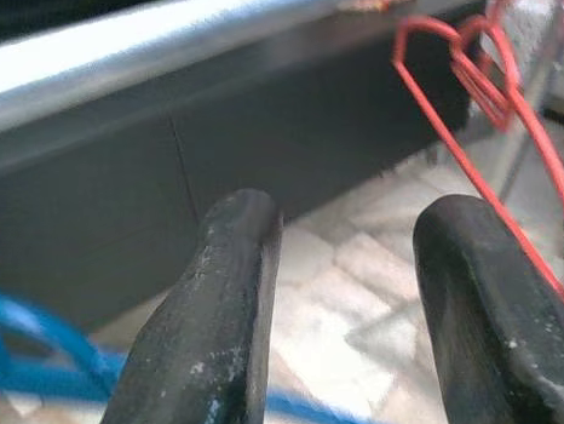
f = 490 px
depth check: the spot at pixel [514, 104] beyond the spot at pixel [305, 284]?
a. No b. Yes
a
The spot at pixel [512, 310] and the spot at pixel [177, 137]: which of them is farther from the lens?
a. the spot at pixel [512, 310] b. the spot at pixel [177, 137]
b
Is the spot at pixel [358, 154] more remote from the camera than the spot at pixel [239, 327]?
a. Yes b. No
a
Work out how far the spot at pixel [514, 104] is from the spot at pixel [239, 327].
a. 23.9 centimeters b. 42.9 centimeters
a
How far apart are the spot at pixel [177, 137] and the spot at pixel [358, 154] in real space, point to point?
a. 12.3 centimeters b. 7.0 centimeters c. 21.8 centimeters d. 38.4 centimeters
d
